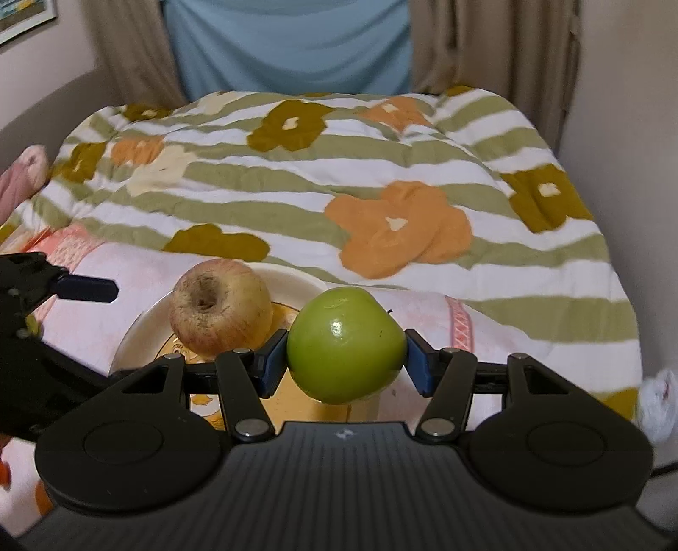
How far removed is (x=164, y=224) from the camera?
0.673 meters

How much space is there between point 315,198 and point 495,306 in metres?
0.403

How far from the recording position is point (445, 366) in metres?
0.098

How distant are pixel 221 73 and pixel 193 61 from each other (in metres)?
0.180

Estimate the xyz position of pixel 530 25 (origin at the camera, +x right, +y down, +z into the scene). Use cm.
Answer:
(65.2, -83.0, 71.3)

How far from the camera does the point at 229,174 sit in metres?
0.728

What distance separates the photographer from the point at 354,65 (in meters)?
1.160

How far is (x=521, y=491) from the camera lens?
3.5cm

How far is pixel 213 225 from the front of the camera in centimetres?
63.2

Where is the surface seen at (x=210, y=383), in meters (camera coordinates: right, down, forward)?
(-0.042, 0.038, 0.088)

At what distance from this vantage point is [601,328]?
0.352m

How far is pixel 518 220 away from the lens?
1.805 ft

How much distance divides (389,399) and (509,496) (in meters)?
0.167

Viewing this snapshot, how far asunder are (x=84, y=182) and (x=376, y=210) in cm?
98.9

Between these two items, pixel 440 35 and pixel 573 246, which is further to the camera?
pixel 440 35

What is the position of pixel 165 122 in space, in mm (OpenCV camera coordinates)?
(-745, -591, 1078)

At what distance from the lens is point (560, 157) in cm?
99.4

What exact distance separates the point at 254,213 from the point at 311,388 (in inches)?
21.98

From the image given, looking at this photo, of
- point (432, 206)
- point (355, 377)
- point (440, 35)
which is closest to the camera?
point (355, 377)

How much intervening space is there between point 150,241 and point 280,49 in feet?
3.431

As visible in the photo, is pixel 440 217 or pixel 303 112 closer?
pixel 440 217

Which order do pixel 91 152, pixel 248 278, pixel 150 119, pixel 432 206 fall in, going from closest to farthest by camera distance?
pixel 248 278 → pixel 432 206 → pixel 91 152 → pixel 150 119

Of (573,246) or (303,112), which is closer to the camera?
(573,246)
